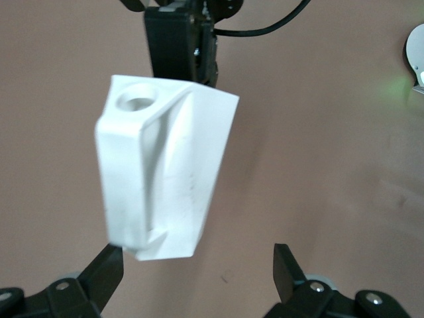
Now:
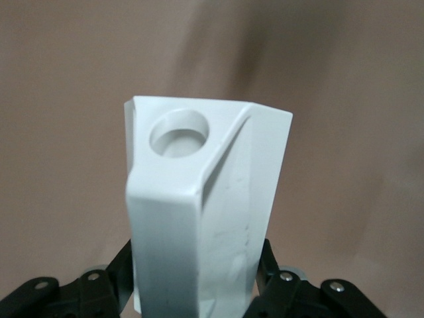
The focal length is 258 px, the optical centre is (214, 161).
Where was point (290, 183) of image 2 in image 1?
[241, 208]
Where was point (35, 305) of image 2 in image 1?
on the gripper
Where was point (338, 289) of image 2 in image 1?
on the gripper
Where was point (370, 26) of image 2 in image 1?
[303, 67]
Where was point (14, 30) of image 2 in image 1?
out of view
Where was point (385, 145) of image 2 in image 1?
[326, 169]
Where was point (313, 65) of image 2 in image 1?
[256, 102]
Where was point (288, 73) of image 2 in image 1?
hidden
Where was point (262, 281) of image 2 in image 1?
on the gripper
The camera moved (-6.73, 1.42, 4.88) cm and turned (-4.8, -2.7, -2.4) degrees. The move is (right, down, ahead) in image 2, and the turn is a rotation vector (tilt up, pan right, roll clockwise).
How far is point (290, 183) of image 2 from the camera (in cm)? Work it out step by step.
In image 1: (241, 208)
Lens distortion: small
Without the rotation = (241, 208) rotated by (4.8, 2.7, 2.4) degrees = (251, 187)
Parallax in x = 251 - 290 = -39 px
Pixels from centre = 251 - 214 = 37 px
Depth = (focal length * move right - pixels from centre * move ahead) / parallax = (258 * (-6.73) - 37 * 4.88) / (-39) = (-1736.34 - 180.56) / (-39) = -1916.9 / (-39) = 49.2 cm
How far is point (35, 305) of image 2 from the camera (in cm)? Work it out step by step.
In image 1: it moves with the camera, so can't triangulate
Estimated depth ≈ 9.3 cm
